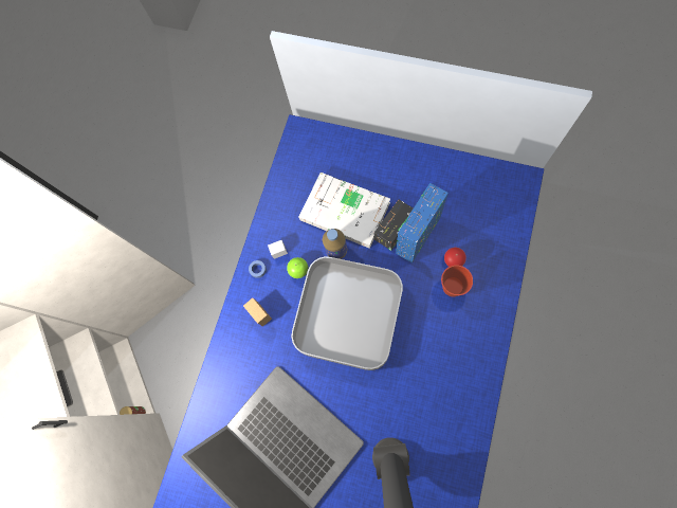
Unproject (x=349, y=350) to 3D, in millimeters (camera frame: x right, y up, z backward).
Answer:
(32, -277, -1459)

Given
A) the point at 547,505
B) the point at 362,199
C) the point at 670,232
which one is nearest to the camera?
the point at 362,199

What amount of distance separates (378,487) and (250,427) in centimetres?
38.2

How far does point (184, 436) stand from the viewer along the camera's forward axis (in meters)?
1.43

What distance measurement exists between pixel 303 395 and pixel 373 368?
21.4 centimetres

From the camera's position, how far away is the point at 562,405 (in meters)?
2.07

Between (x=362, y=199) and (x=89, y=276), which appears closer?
(x=362, y=199)

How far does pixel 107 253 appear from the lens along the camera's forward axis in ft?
5.55

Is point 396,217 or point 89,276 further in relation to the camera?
point 89,276

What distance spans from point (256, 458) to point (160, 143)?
69.43 inches

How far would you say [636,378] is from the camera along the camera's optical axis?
6.823 ft

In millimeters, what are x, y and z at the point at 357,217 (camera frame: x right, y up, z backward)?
(56, 110, -1543)

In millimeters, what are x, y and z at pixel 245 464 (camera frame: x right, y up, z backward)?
(-242, -549, -1335)

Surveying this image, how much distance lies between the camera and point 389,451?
124.2cm

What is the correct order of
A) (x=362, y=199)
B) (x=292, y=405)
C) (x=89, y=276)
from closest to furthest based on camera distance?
(x=292, y=405), (x=362, y=199), (x=89, y=276)

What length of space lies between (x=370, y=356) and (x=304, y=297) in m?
0.26

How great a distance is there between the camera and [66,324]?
6.084 ft

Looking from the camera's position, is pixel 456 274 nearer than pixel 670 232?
Yes

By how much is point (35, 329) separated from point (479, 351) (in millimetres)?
1401

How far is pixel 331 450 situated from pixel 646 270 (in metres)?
1.64

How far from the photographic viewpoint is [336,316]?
1490 mm

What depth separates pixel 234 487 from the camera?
1.24 metres

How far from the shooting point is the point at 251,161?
2.50 metres
